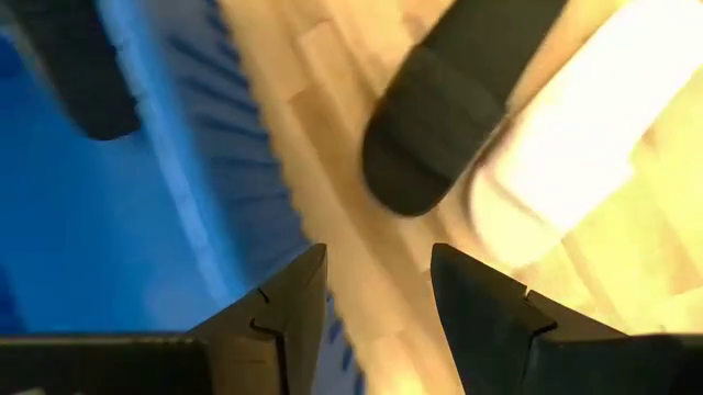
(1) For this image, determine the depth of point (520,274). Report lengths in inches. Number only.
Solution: 13.8
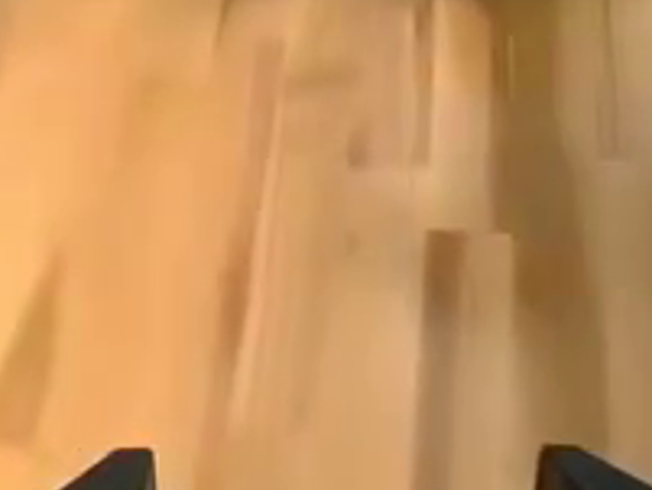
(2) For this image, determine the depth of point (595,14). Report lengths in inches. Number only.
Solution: 24.9
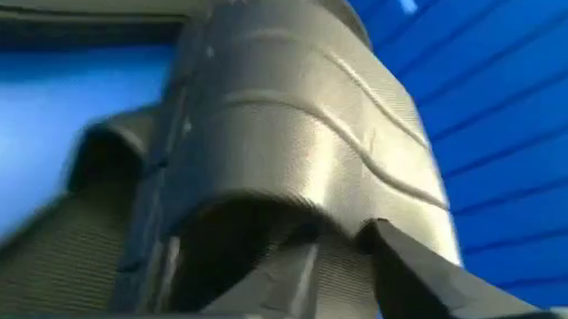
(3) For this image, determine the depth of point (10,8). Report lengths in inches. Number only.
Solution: 8.0
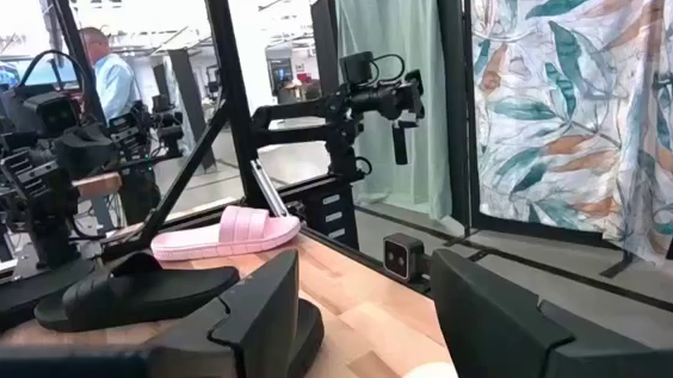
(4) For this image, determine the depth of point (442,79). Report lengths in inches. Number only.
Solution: 84.2
